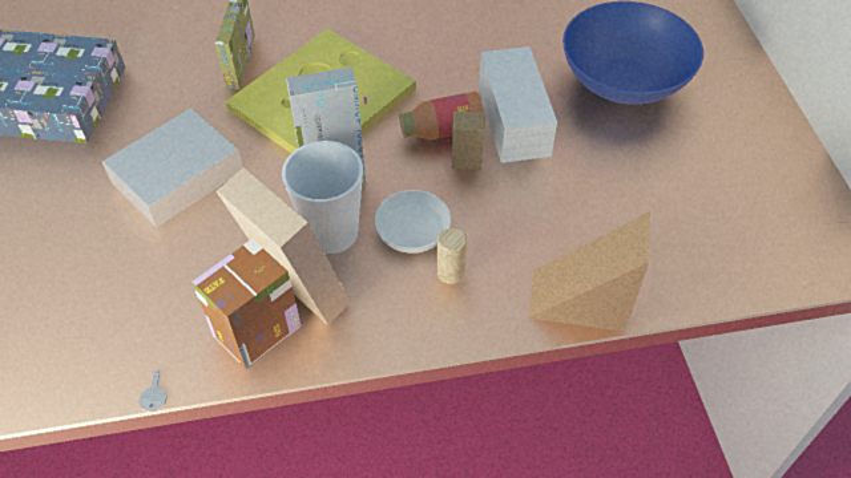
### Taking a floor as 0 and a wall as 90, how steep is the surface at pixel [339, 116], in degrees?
90

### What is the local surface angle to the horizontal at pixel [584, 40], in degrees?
51

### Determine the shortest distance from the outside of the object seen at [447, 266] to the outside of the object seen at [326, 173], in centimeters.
9

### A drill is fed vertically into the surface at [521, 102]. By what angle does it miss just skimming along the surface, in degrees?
90

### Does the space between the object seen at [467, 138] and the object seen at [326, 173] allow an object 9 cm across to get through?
Yes

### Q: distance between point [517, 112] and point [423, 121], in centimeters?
11

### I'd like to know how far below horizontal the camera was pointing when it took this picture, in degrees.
53

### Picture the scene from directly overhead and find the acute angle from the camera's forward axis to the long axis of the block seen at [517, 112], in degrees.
9

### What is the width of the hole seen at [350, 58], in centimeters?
3

